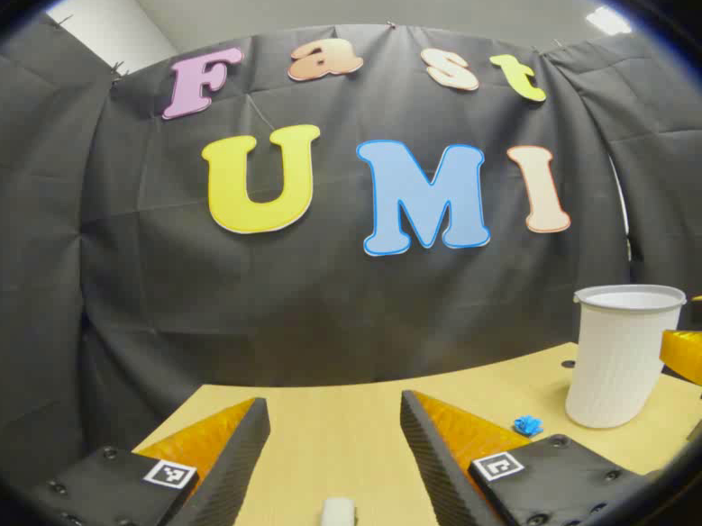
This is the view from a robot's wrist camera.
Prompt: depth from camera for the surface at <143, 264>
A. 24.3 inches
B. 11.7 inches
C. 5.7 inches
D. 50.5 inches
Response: A

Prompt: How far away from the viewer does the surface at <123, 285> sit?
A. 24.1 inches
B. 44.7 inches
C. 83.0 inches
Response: A

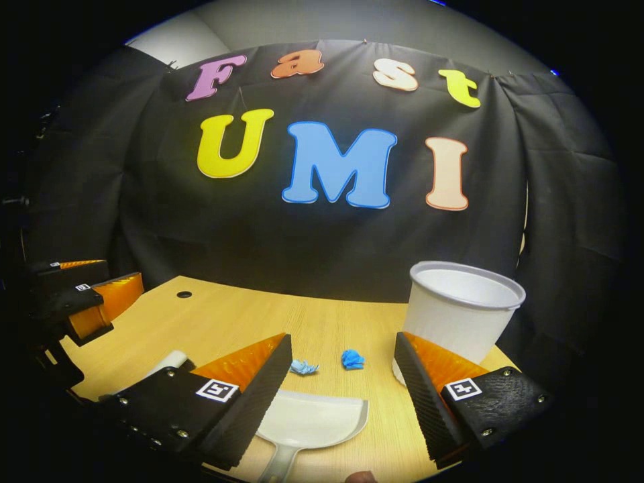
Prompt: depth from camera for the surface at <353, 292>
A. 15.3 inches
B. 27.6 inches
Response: B

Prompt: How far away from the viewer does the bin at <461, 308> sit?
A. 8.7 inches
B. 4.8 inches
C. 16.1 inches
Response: A

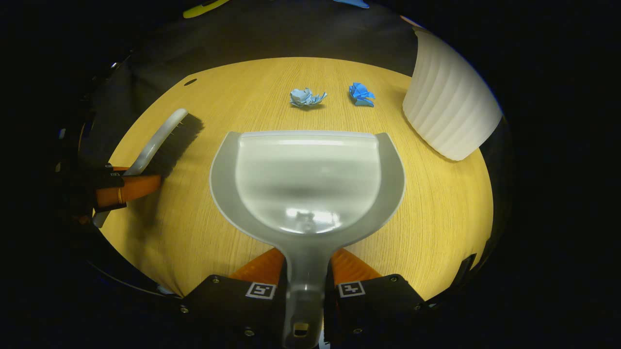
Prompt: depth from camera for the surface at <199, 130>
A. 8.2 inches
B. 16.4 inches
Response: A

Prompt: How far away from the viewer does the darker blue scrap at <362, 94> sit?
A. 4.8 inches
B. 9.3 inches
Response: B

